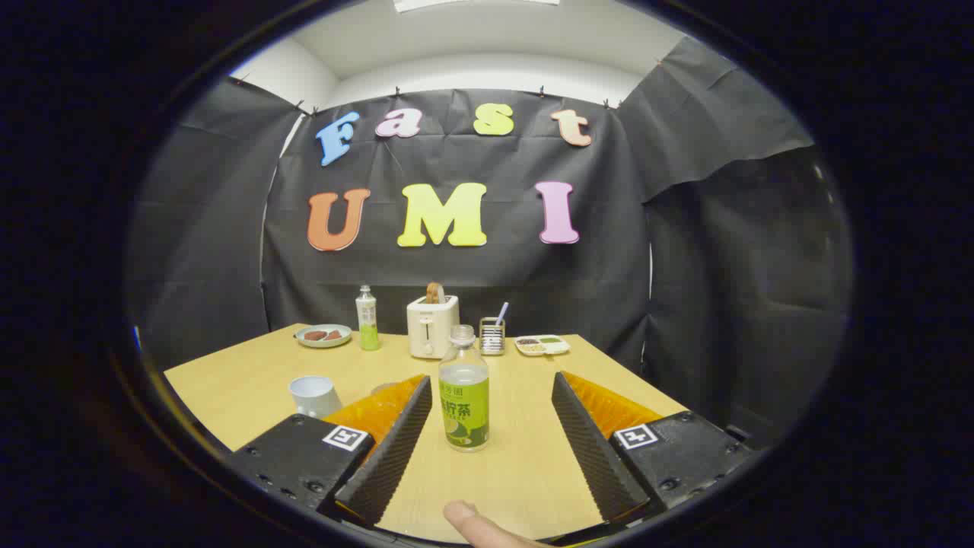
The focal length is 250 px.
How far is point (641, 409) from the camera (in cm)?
8.6
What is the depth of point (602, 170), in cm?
92.3
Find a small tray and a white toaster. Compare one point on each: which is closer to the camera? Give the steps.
Small tray: at (536, 345), depth ≈ 70.3 cm
White toaster: at (431, 318), depth ≈ 63.0 cm
Compare the depths: 63.0 < 70.3
Closer: white toaster
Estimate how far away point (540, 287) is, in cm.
91.5
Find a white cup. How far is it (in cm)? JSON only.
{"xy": [313, 389], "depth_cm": 25.3}
